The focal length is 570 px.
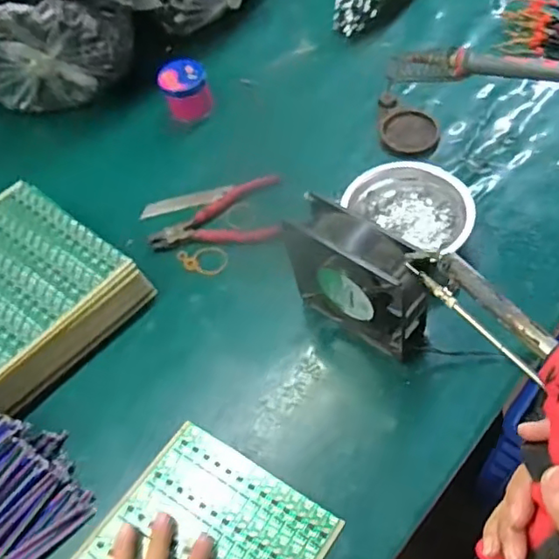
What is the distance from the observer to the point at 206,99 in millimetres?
722

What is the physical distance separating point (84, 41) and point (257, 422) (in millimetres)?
446

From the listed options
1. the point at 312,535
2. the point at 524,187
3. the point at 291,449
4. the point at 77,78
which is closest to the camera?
the point at 312,535

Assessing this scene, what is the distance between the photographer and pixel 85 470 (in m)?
0.505

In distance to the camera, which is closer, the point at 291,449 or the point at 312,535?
the point at 312,535

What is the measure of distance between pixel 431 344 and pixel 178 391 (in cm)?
23.4

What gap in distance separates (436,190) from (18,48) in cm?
44.3

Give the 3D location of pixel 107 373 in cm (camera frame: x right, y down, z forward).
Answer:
(-15.3, 9.0, 56.2)

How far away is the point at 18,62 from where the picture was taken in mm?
674

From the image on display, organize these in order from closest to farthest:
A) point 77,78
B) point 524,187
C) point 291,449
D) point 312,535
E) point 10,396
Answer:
point 312,535 → point 291,449 → point 10,396 → point 524,187 → point 77,78

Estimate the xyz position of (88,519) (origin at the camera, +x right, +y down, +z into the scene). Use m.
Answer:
(-0.148, 0.194, 0.477)

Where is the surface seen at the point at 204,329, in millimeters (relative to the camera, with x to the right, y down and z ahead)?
(-67, 50, 569)

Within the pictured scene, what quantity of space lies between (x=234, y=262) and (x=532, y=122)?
37.8 cm

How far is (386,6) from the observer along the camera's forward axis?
767 millimetres

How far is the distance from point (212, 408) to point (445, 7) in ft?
1.983

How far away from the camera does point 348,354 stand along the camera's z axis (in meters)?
0.523

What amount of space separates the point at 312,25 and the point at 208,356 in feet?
1.605

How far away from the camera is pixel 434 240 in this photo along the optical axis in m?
0.560

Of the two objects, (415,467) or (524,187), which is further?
(524,187)

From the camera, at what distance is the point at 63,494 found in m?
0.483

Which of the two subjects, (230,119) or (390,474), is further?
(230,119)

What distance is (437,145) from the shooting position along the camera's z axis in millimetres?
645

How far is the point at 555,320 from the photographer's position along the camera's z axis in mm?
490
